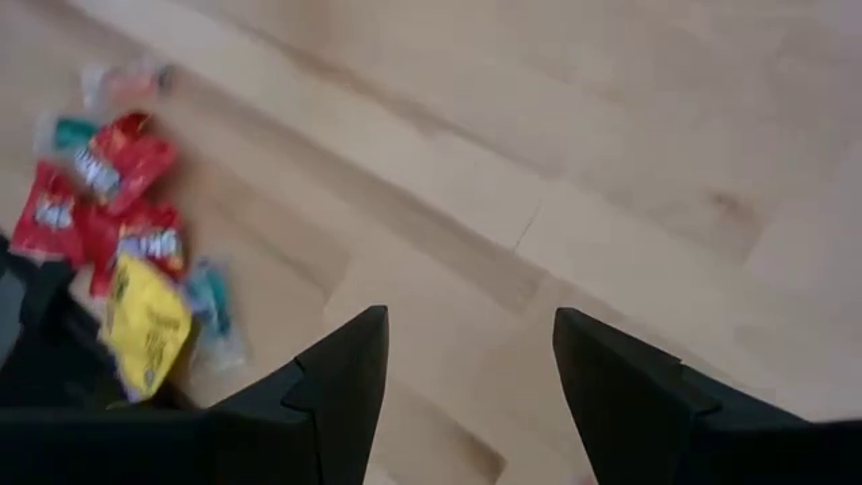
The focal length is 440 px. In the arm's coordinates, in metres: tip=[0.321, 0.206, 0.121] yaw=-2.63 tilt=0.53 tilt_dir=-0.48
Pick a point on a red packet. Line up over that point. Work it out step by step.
Red packet: at (46, 236)
Going straight down, the gripper lands at: (526, 300)
Gap right in the picture ~ -0.338 m
Gap up in the picture ~ 0.041 m
Picture right, in the arm's axes = (cos(yaw), sin(yaw)) = (cos(-2.63), sin(-2.63)) = (-0.872, -0.490)
Picture up, in the arm's axes = (-sin(yaw), cos(yaw)) = (0.490, -0.872)
Move = gap right * picture right + gap up * picture up = -0.338 * (-0.872, -0.490) + 0.041 * (0.490, -0.872) = (0.315, 0.130) m
New position = tip + move = (0.321, 0.206) + (0.315, 0.130) = (0.636, 0.336) m
Distance to move = sqrt(0.315**2 + 0.130**2) = 0.341 m
Already lined up (within 0.02 m)? 0.341 >= 0.02, so no
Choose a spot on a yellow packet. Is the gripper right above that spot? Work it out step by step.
Yellow packet: at (148, 328)
Going straight down, the gripper lands at: (526, 300)
Gap right in the picture ~ -0.221 m
Gap up in the picture ~ -0.019 m
Picture right, in the arm's axes = (cos(yaw), sin(yaw)) = (cos(-2.63), sin(-2.63)) = (-0.872, -0.490)
Picture up, in the arm's axes = (-sin(yaw), cos(yaw)) = (0.490, -0.872)
Move = gap right * picture right + gap up * picture up = -0.221 * (-0.872, -0.490) + (-0.019) * (0.490, -0.872) = (0.183, 0.125) m
New position = tip + move = (0.321, 0.206) + (0.183, 0.125) = (0.504, 0.331) m
Distance to move = sqrt(0.183**2 + 0.125**2) = 0.222 m
Lined up (within 0.02 m)? 0.222 >= 0.02, so no
